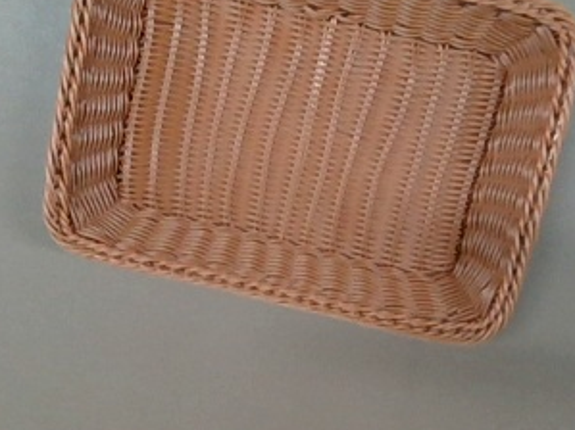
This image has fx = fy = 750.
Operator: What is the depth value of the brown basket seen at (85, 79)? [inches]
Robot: I'd estimate 21 in.
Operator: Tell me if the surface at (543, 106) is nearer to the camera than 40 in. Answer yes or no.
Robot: yes
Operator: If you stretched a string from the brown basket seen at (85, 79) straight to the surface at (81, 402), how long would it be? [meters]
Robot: Best guess: 0.26 m.
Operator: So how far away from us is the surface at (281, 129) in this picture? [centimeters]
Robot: About 58 cm.
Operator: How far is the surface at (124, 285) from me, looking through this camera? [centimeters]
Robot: The surface at (124, 285) sits about 60 cm away.
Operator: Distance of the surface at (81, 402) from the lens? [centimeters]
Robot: Estimated at 61 cm.
